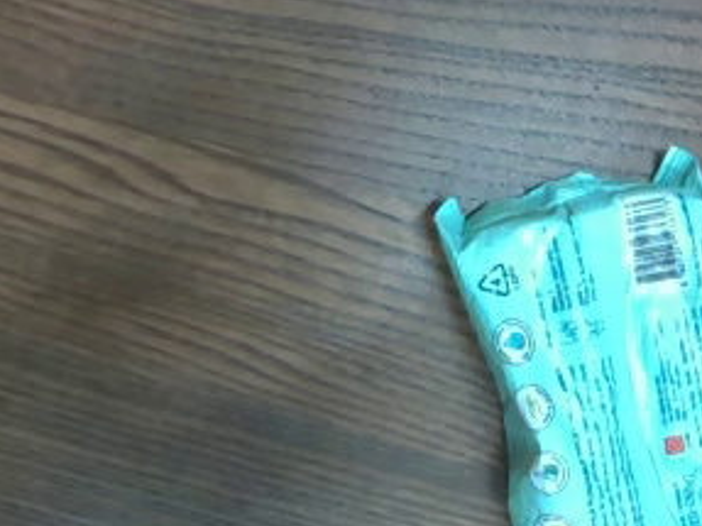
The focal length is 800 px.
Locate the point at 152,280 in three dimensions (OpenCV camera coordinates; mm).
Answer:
(-60, 5, 242)

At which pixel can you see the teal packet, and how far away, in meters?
(617, 387), 0.224 meters

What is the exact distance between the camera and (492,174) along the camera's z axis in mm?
244

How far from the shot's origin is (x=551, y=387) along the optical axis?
0.22 metres

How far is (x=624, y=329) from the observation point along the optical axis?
22.4cm

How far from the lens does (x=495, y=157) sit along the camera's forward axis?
244 mm

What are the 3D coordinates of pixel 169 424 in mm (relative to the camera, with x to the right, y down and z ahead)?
(-56, 50, 245)

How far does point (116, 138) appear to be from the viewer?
23.9cm

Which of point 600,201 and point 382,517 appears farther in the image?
point 382,517

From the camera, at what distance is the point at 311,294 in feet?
0.80

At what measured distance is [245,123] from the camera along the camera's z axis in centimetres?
24.0

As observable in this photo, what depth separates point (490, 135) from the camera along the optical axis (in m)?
0.24

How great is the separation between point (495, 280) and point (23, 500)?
160 millimetres

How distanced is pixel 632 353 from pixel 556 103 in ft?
0.26

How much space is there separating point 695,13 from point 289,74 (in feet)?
0.41

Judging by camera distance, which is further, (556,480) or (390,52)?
(390,52)

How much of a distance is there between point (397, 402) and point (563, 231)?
7.3 cm
